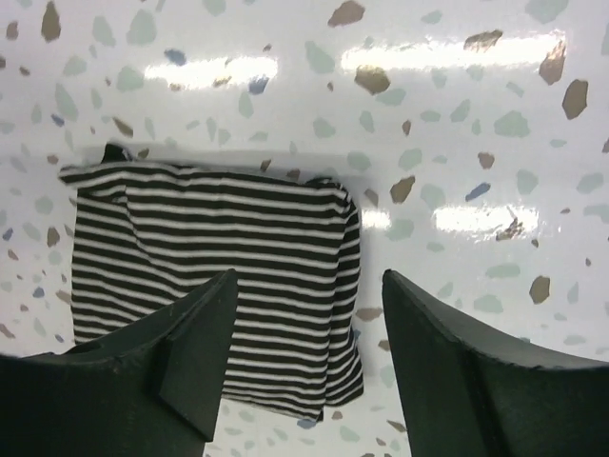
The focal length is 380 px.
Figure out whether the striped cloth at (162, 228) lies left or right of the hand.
Left
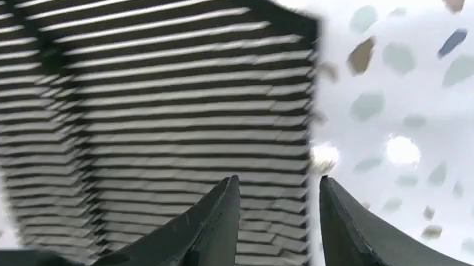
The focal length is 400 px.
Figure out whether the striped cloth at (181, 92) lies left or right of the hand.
Left
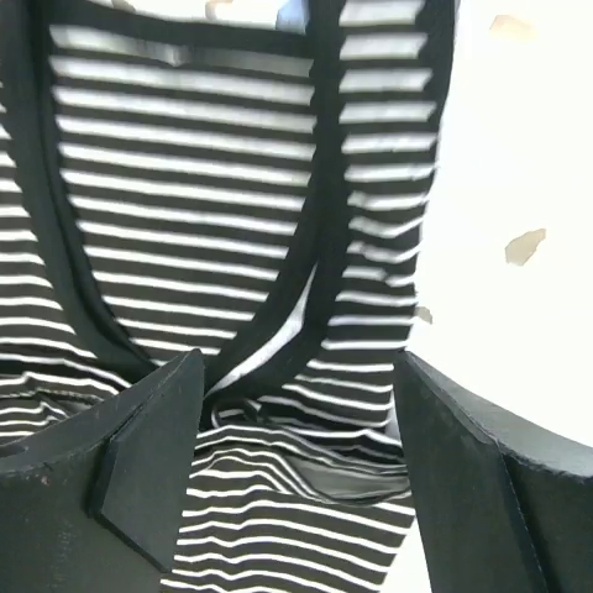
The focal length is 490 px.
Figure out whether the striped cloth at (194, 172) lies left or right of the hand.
Left
